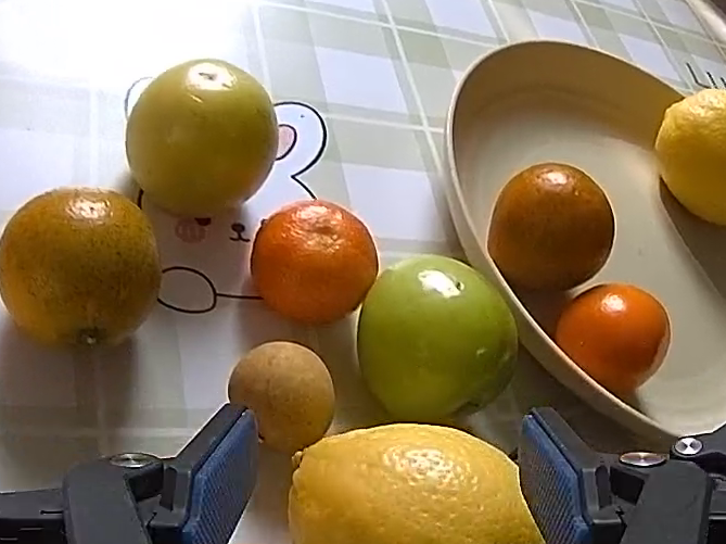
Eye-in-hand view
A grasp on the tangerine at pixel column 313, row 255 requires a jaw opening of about 35 mm.
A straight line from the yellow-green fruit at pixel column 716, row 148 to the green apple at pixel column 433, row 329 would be 179 mm long.
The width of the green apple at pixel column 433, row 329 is 43 mm.
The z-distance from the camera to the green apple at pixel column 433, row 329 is 210 mm.
